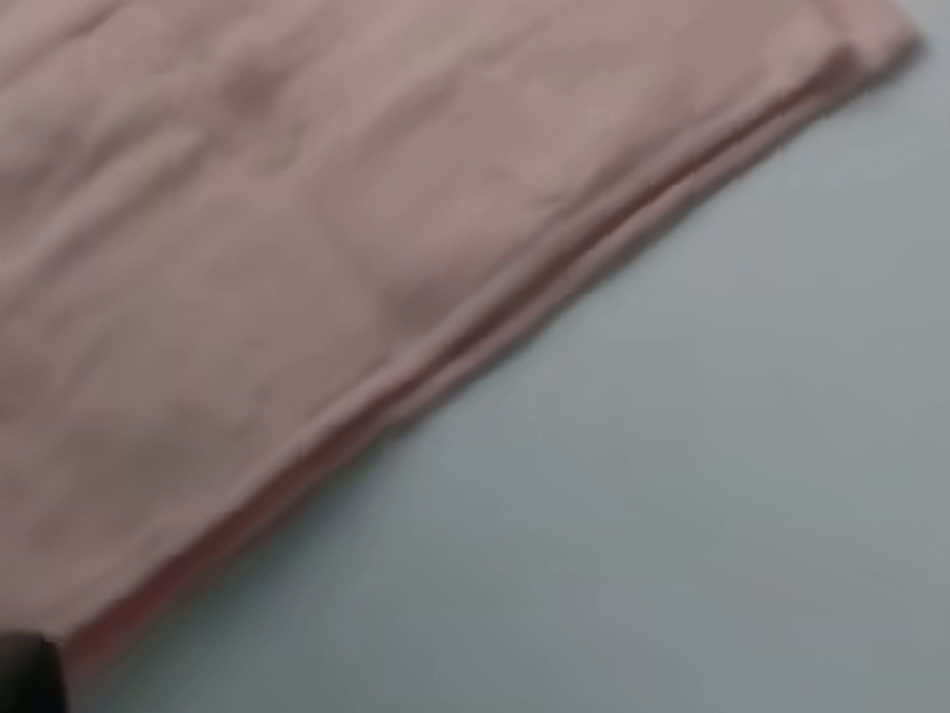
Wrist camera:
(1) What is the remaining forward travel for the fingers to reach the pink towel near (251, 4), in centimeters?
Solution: 25.8 centimeters.
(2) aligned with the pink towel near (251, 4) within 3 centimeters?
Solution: No.
